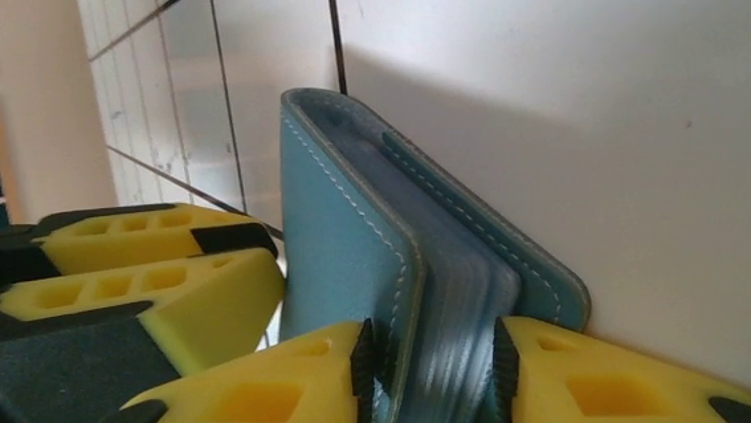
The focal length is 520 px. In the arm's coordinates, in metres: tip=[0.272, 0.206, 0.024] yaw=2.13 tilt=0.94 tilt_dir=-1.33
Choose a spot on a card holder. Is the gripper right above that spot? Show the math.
Card holder: pixel (392, 244)
Spot straight below the gripper: (434, 347)
Error right in the picture ≈ 0.000 m
Error up in the picture ≈ 0.021 m
Picture right, in the arm's axes = (cos(yaw), sin(yaw)) = (cos(2.13), sin(2.13)) = (-0.531, 0.848)
Picture up, in the arm's axes = (-sin(yaw), cos(yaw)) = (-0.848, -0.531)
Move = error right × picture right + error up × picture up = 0.000 × (-0.531, 0.848) + 0.021 × (-0.848, -0.531) = (-0.018, -0.011) m
Goal = tip + move = (0.272, 0.206) + (-0.018, -0.011) = (0.254, 0.195) m
Distance to move = √((-0.018)² + (-0.011)²) = 0.021 m
Lined up (within 0.02 m)? 0.021 ≥ 0.02, so no
